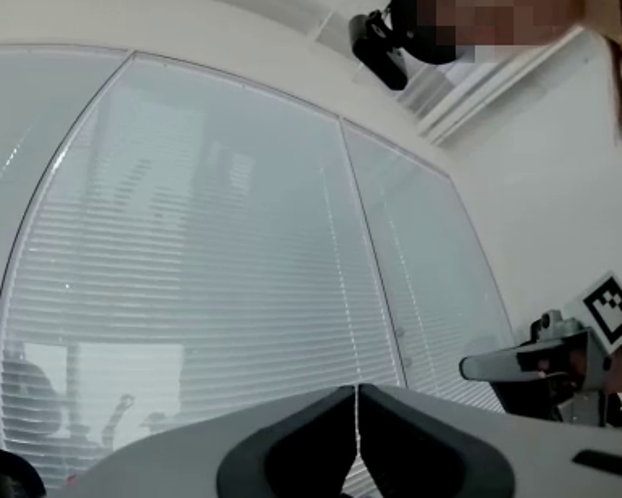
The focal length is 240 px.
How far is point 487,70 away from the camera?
1369 millimetres

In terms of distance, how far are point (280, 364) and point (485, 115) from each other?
256.6 cm

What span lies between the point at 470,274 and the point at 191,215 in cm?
142.0

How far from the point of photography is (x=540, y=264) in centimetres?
118.9

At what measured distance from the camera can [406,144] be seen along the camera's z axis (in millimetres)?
1610

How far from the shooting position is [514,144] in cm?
149.6

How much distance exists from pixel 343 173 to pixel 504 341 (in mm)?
1351

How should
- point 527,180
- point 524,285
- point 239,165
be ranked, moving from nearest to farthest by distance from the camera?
1. point 239,165
2. point 524,285
3. point 527,180

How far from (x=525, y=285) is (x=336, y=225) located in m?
1.415

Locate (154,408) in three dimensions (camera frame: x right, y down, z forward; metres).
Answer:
(-0.344, 0.319, 0.421)

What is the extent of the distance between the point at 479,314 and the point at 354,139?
47.12 inches

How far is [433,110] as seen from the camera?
178.1 centimetres

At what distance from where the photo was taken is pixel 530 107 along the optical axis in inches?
54.80

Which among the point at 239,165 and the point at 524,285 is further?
the point at 524,285

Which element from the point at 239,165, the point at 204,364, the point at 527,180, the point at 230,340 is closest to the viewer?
the point at 204,364

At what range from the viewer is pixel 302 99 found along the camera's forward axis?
3.985 feet

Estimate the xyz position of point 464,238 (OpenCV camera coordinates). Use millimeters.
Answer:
(999, -88, 1402)

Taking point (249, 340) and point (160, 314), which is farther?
point (249, 340)

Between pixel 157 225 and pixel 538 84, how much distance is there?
2747mm

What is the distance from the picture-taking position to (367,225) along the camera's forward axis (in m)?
1.001

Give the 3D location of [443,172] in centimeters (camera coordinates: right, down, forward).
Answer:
(103.4, -64.2, 173.8)

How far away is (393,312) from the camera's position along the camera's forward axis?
83.6 cm
